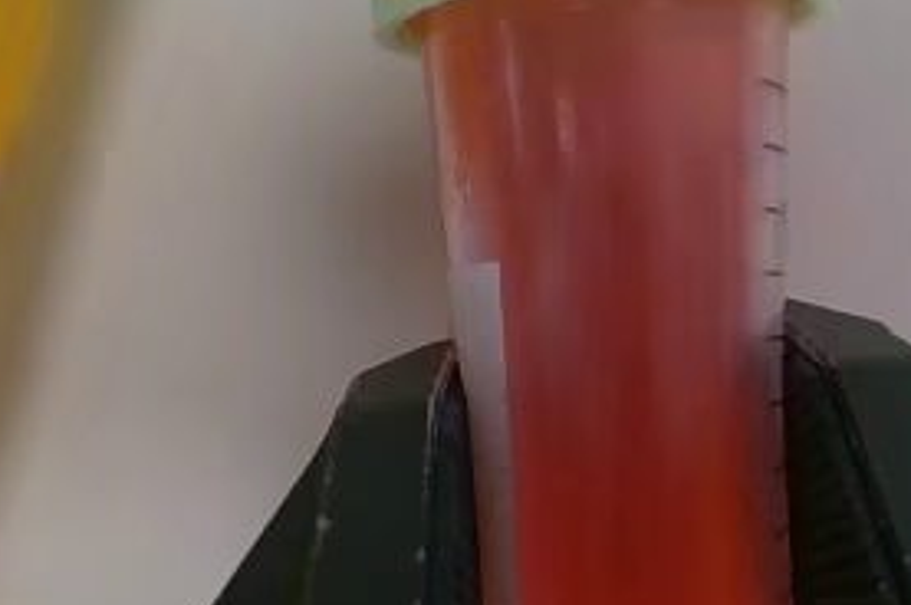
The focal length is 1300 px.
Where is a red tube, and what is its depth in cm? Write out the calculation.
Pixel: (603, 103)
Edge pixels: (475, 449), (778, 442)
Apparent size = sqrt((778 - 475)**2 + (449 - 442)**2) = 303 px
True size ~ 2.0 cm
Depth = focal length * true size / apparent size = 1300 * 2.0 / 303 = 8.6 cm
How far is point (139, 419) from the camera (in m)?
0.112
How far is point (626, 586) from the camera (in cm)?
8.3
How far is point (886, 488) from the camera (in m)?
0.074
